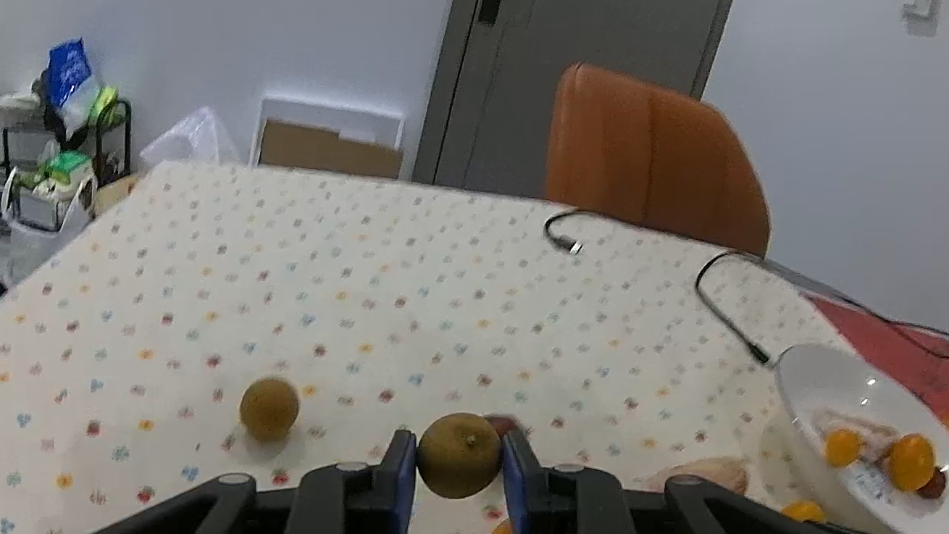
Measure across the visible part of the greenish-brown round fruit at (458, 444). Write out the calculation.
Physical span ≈ 2.2 cm
Edges: (458, 413), (458, 498)
Apparent span = 498 − 413 = 85 px
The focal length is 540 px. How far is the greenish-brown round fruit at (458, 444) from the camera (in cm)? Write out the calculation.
Depth = focal length × physical span / apparent span = 540 × 2.2 / 85 = 14.0 cm
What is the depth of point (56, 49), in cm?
112.9
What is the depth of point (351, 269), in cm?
35.8
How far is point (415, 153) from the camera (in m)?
1.68
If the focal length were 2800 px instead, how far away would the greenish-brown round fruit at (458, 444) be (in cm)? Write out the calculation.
Depth = focal length × physical span / apparent span = 2800 × 2.2 / 85 = 72.5 cm
